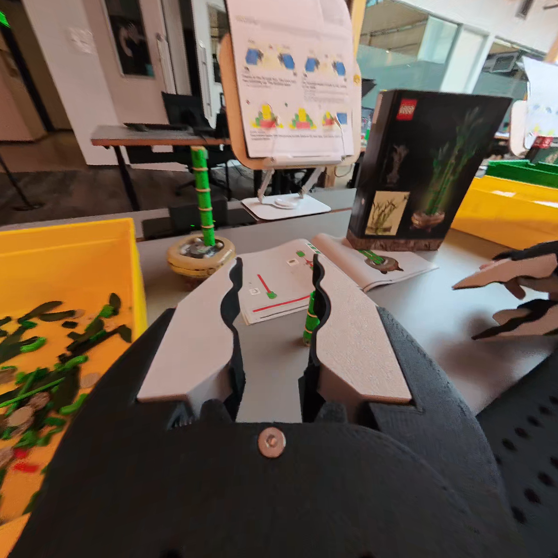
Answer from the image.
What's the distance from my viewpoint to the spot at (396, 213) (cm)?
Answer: Roughly 44.7 centimeters.
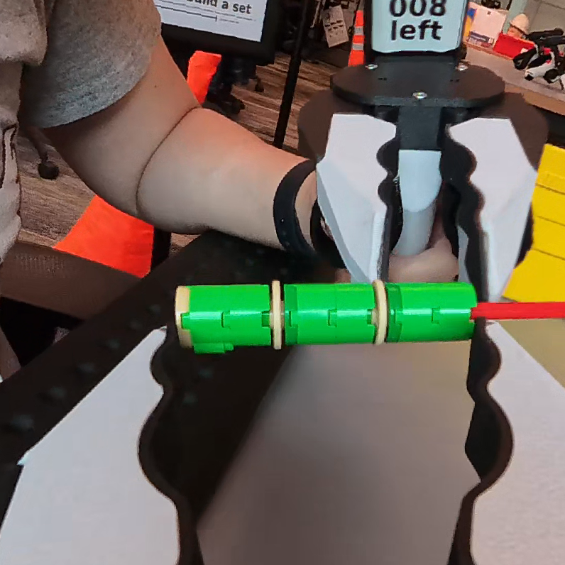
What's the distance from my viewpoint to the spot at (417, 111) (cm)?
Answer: Roughly 24.0 centimeters.
